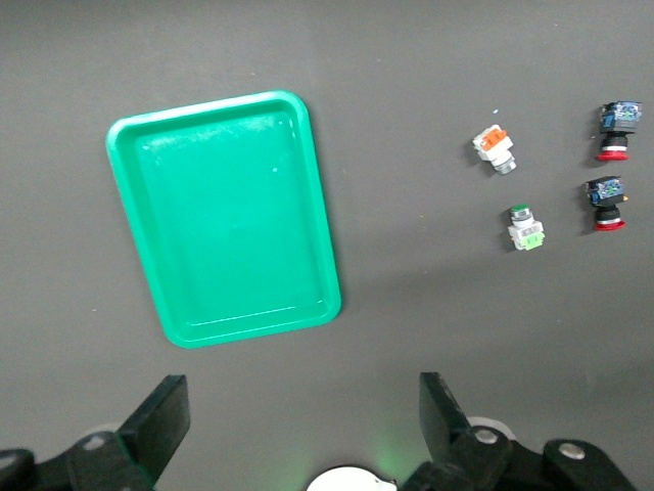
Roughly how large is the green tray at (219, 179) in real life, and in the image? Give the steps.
Physical size ≈ 33.3 cm
Opposite edges: (202, 103), (245, 338)
Size in the image = √((245 - 202)² + (338 - 103)²) = 239 px
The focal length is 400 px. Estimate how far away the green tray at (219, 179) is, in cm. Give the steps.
Distance = focal length · physical size / size in the image = 400 · 33.3 / 239 = 55.7 cm
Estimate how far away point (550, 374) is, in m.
0.670
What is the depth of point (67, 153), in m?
0.537
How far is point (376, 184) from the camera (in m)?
0.571
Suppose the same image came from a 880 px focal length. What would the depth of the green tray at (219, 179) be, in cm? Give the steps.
Distance = focal length · physical size / size in the image = 880 · 33.3 / 239 = 122.6 cm
